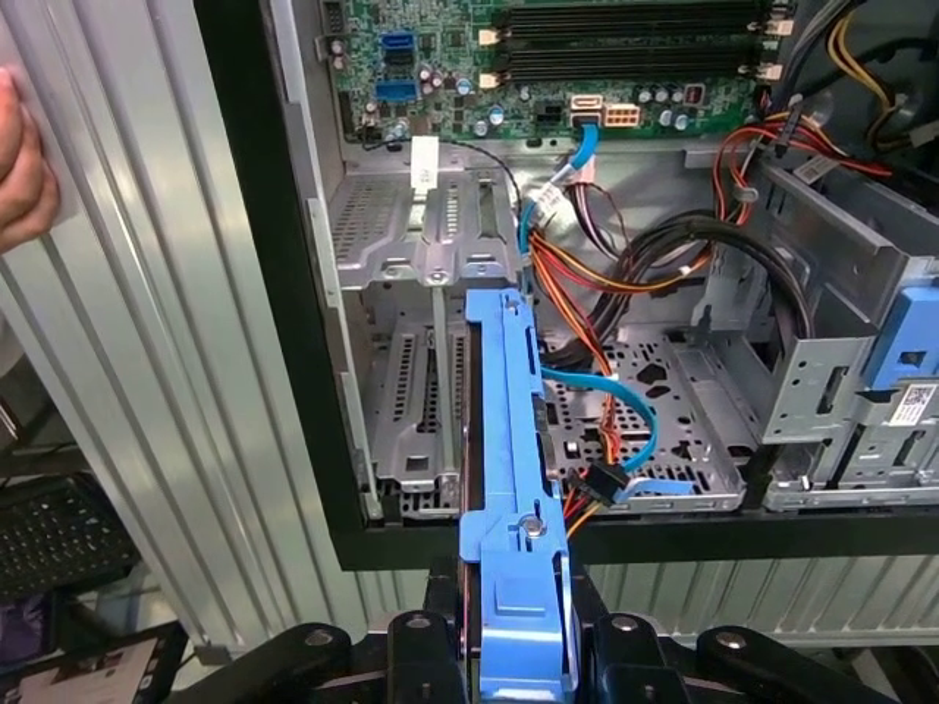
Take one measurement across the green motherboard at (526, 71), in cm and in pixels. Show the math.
Real span ≈ 23.4 cm
Opposite edges: (332, 71), (765, 71)
Span in the image = 765 − 332 = 433 px
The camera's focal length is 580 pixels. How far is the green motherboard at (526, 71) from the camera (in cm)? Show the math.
Depth = focal length × real span / span in the image = 580 × 23.4 / 433 = 31.3 cm
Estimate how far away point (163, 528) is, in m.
0.57
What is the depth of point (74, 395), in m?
0.47
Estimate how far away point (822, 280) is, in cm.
28.5
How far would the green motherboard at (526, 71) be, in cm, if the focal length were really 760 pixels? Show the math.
Depth = focal length × real span / span in the image = 760 × 23.4 / 433 = 41.1 cm
